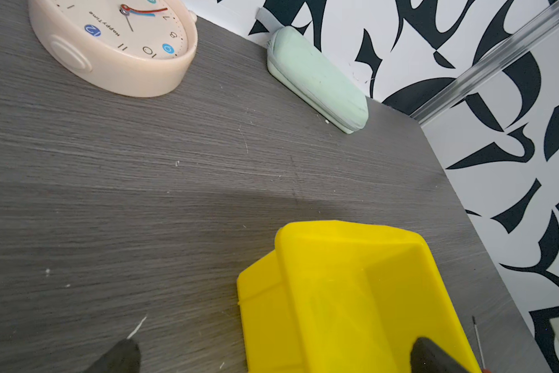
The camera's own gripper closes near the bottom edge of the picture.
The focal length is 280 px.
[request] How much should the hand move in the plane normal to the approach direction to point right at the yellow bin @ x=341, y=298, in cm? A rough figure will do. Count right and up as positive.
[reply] 7, -11
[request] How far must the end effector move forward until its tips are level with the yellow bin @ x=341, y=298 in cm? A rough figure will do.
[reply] 14
